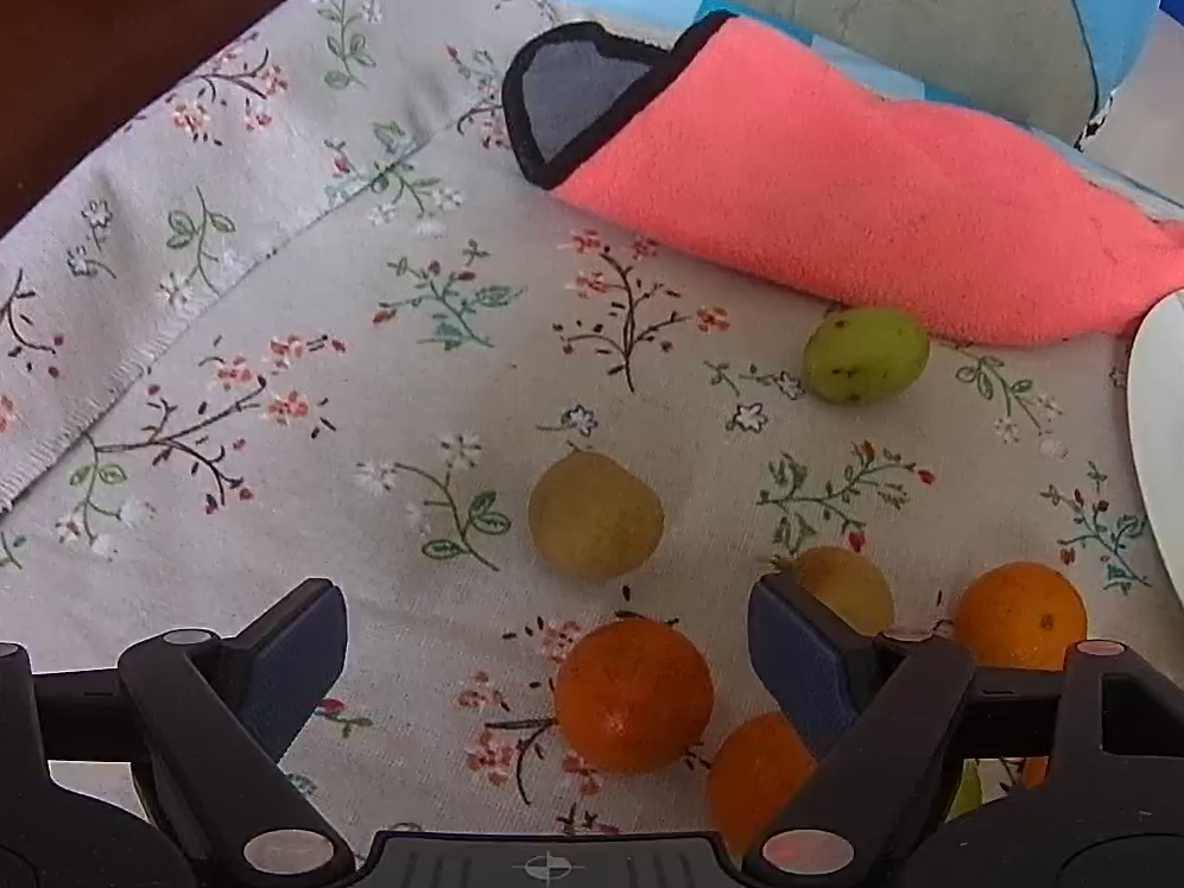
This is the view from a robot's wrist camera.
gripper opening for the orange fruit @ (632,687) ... 3.1 cm
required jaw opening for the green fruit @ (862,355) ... 2.5 cm
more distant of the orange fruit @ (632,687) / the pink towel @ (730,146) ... The pink towel
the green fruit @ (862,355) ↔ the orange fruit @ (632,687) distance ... 11.5 cm
